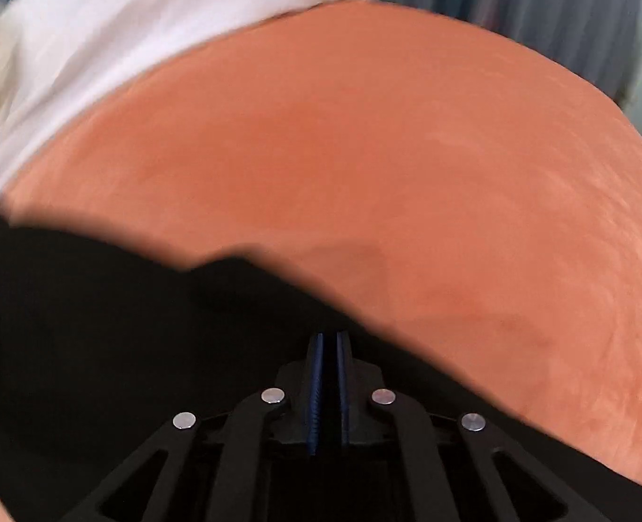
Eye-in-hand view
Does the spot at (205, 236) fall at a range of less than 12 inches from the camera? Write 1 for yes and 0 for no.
1
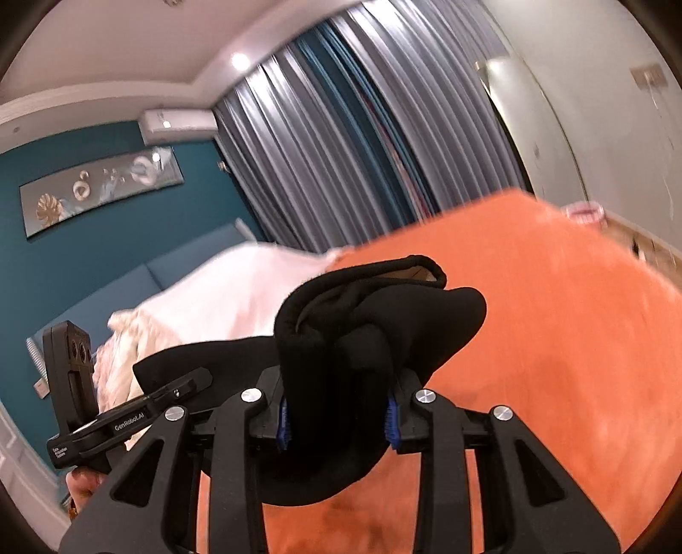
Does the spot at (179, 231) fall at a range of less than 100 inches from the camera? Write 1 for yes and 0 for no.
1
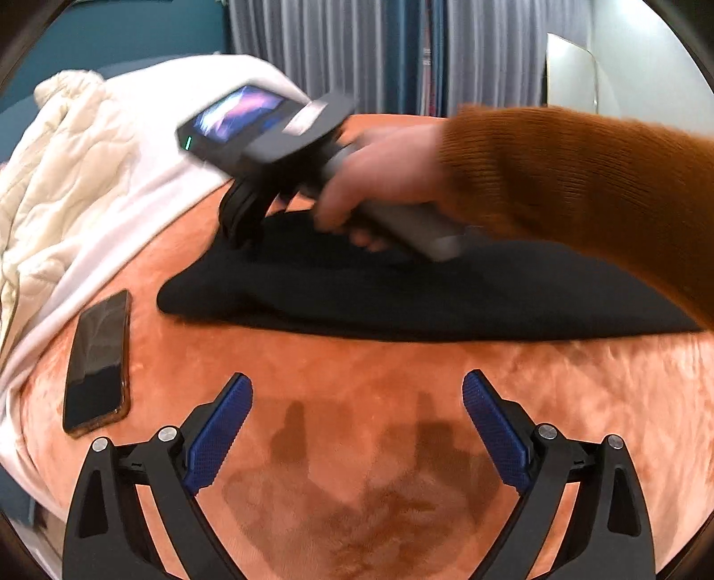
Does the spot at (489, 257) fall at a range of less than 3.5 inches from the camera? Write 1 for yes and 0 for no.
0
